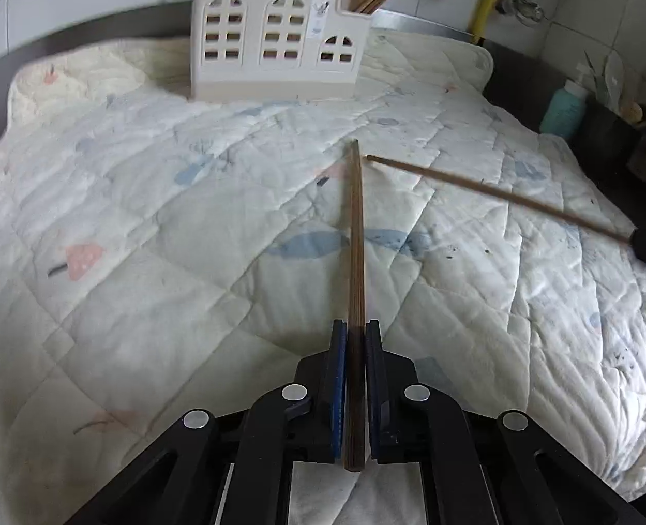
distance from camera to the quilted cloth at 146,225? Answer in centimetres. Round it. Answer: 16 cm
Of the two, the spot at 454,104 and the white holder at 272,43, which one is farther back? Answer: the spot at 454,104
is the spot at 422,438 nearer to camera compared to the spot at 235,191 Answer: yes
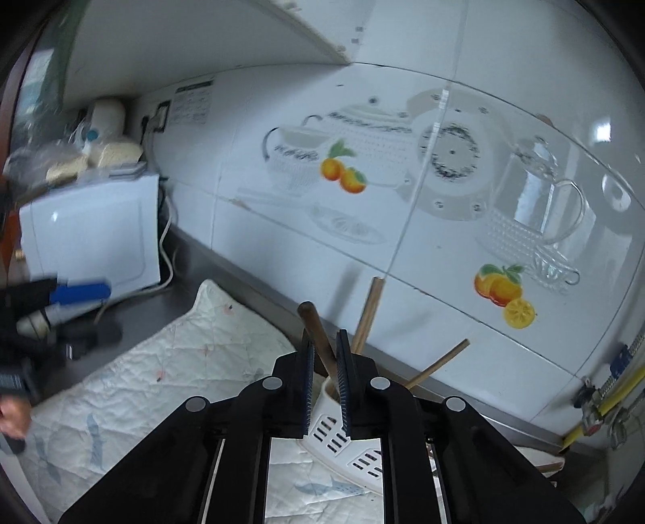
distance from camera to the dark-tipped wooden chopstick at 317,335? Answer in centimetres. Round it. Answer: 11 cm
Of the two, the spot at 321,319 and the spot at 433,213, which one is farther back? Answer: the spot at 321,319
